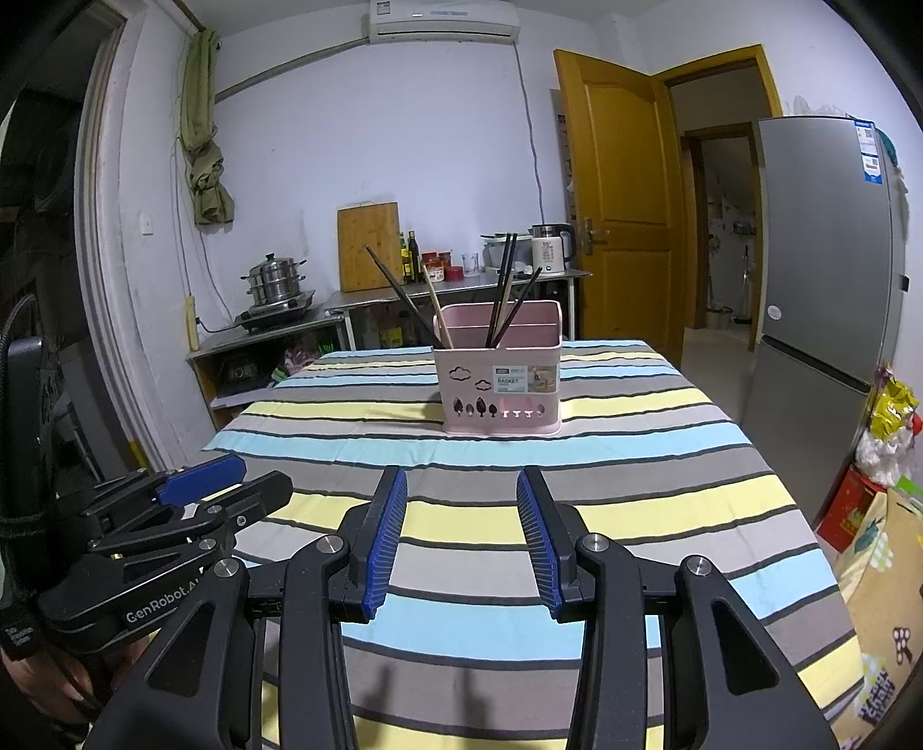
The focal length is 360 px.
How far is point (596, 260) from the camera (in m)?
1.629
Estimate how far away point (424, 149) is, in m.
1.563
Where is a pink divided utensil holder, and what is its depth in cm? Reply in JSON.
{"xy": [498, 392], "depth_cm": 40.7}
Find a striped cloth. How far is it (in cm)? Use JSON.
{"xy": [462, 660], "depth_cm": 17.9}
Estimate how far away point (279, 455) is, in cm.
41.7
